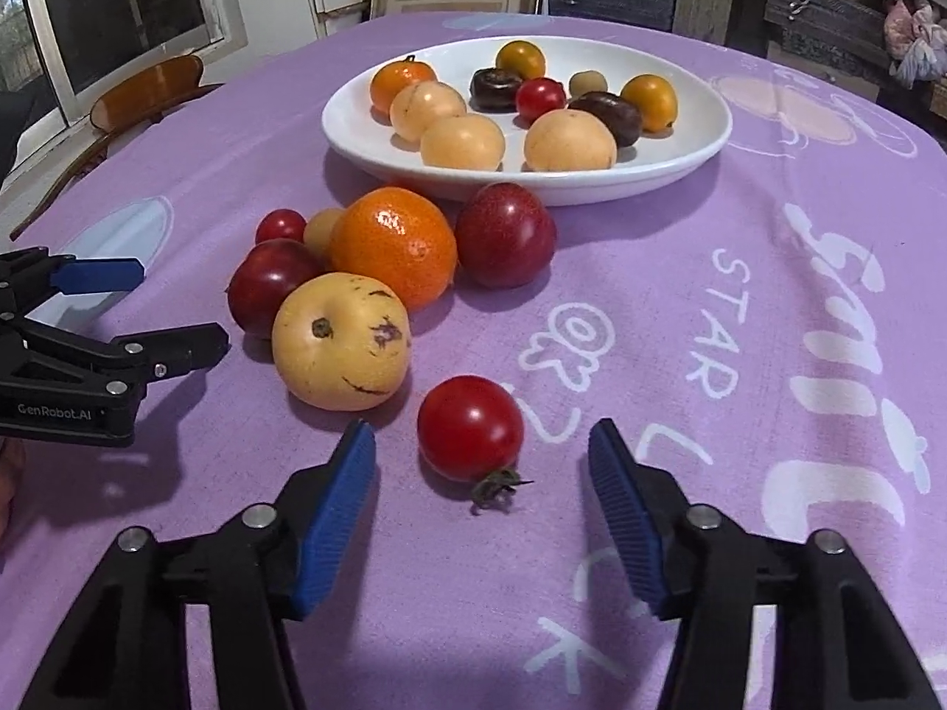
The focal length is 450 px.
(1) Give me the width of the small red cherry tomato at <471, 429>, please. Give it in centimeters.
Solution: 3.0 centimeters
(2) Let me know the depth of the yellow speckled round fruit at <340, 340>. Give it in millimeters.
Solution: 126 millimeters
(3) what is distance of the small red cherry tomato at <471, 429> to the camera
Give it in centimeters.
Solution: 11.5 centimeters
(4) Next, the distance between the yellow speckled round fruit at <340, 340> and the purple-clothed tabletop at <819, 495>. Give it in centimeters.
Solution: 16.6 centimeters
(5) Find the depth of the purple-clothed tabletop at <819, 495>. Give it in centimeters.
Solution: 11.3 centimeters
